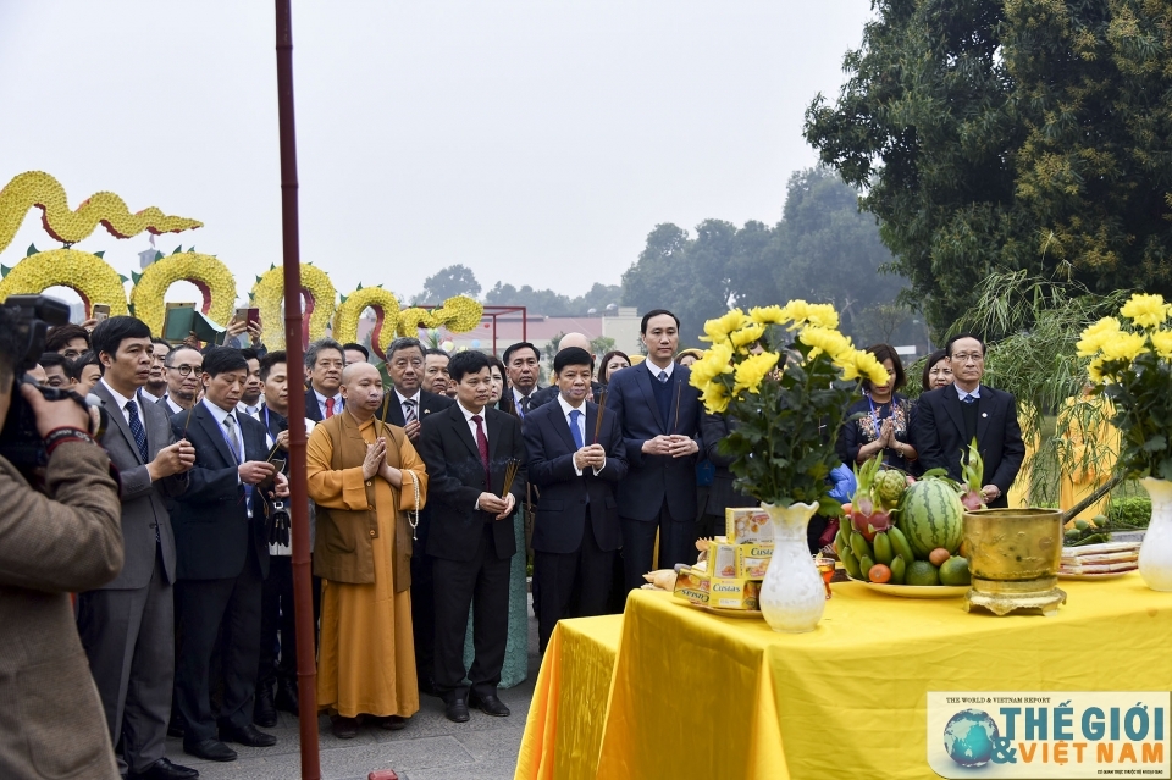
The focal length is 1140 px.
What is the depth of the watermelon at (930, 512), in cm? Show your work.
Edges: (926, 476), (926, 557)
True span ~ 22.3 cm
Apparent span = 557 - 476 = 81 px
Depth = focal length * true span / apparent span = 1140 * 22.3 / 81 = 313.9 cm
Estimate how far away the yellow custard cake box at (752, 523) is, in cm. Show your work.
Edges: (725, 525), (772, 525)
True span ~ 12.1 cm
Apparent span = 772 - 725 = 47 px
Depth = focal length * true span / apparent span = 1140 * 12.1 / 47 = 293.5 cm
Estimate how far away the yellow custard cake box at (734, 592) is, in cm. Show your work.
Edges: (709, 592), (758, 596)
True span ~ 12.3 cm
Apparent span = sqrt((758 - 709)**2 + (596 - 592)**2) = 49 px
Depth = focal length * true span / apparent span = 1140 * 12.3 / 49 = 286.2 cm
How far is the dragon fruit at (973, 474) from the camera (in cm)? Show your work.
Edges: (971, 439), (977, 509)
True span ~ 21.1 cm
Apparent span = sqrt((977 - 971)**2 + (509 - 439)**2) = 70 px
Depth = focal length * true span / apparent span = 1140 * 21.1 / 70 = 343.6 cm
